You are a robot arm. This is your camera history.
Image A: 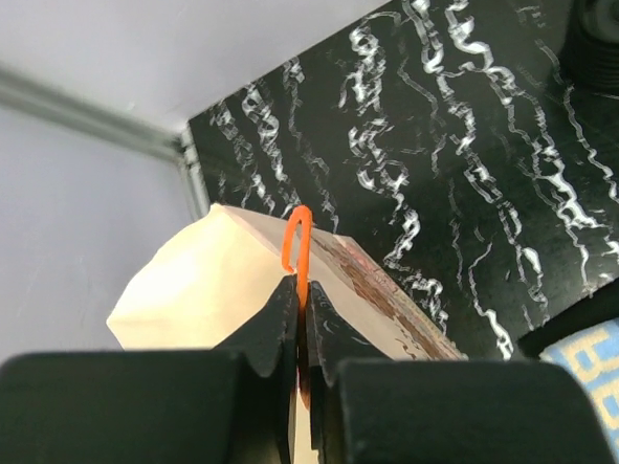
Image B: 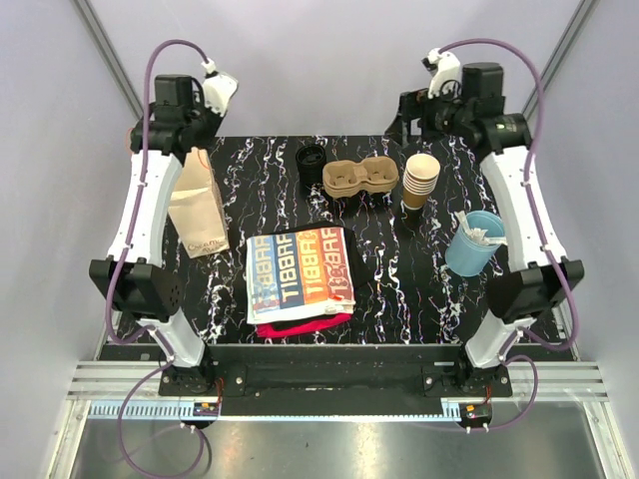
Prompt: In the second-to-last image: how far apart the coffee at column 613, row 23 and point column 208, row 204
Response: approximately 18.8 in

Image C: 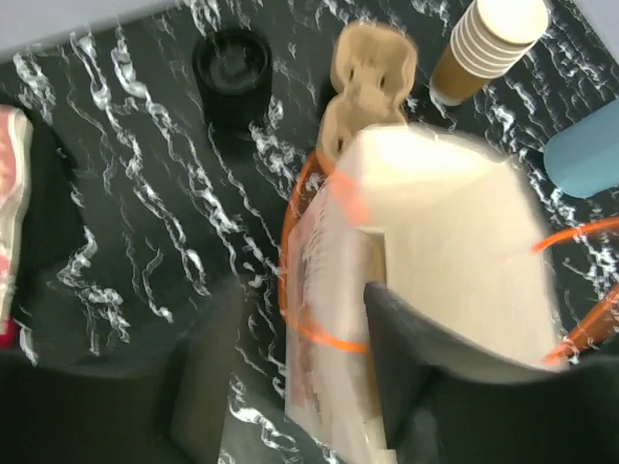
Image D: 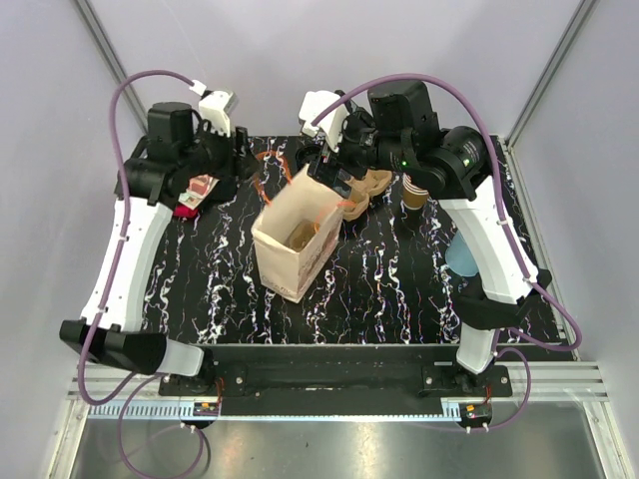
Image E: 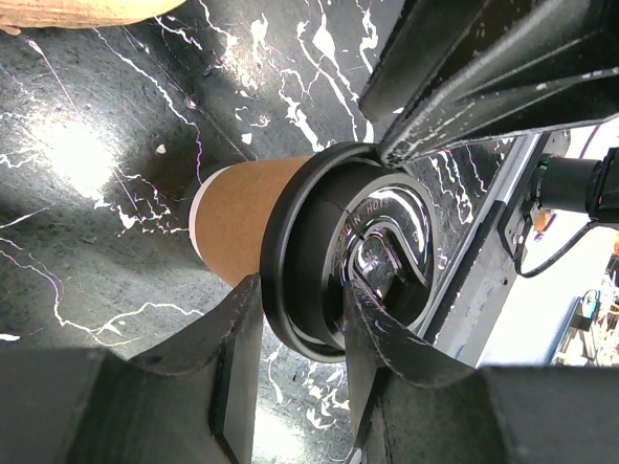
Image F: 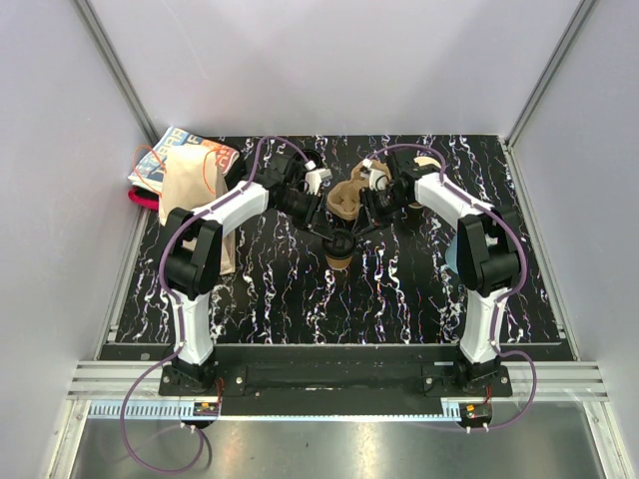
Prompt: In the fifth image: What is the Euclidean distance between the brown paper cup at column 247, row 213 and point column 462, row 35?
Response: approximately 3.7 in

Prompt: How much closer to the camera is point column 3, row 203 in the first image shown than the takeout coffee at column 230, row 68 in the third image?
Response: 3.8 in

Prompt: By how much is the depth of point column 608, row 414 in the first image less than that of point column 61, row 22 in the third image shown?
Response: 6.6 in

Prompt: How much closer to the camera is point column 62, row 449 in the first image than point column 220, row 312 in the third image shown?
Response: 3.0 in

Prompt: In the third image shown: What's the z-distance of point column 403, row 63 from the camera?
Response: approximately 21.0 in

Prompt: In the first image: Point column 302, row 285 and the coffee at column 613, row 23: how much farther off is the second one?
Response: approximately 8.0 in

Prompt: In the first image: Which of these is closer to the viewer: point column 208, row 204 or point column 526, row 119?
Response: point column 526, row 119

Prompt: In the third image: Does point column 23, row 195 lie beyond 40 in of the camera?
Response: no

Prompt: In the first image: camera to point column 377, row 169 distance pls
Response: approximately 18.8 in

